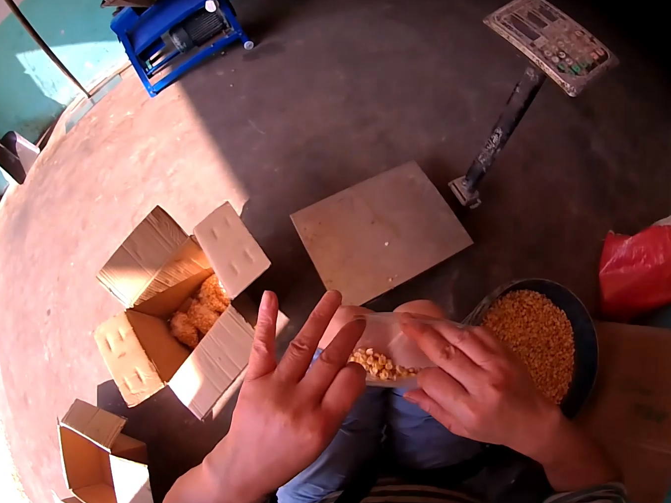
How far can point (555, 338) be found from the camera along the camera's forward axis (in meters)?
0.54

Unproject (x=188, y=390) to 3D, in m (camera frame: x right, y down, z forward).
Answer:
(-0.335, 0.311, 0.580)

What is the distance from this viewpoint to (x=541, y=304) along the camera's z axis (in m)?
0.54

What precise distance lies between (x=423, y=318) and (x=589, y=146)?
4.905 feet

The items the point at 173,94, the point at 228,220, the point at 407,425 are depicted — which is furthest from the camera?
the point at 173,94

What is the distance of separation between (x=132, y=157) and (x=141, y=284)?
82.5 centimetres

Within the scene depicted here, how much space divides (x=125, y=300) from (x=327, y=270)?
547 mm

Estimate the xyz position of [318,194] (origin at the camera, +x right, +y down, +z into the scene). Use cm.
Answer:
(-5.6, -18.5, 98.3)

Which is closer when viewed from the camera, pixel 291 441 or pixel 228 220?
pixel 291 441

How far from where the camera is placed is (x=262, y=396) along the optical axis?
0.613 ft

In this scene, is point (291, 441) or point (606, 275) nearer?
point (291, 441)

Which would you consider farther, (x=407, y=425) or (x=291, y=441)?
(x=407, y=425)

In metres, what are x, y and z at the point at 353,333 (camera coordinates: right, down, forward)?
(0.014, 0.064, 0.232)

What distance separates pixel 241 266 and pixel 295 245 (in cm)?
26.0

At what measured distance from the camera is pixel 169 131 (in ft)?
3.85

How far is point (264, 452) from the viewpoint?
0.583 ft

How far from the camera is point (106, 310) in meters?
0.93

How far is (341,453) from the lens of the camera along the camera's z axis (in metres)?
0.35

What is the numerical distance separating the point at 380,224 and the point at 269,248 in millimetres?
342

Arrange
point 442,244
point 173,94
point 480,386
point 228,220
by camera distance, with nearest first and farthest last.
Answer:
point 480,386, point 228,220, point 442,244, point 173,94

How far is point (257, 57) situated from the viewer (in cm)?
134.5

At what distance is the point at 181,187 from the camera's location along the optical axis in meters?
1.05

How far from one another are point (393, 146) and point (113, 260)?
3.120 ft
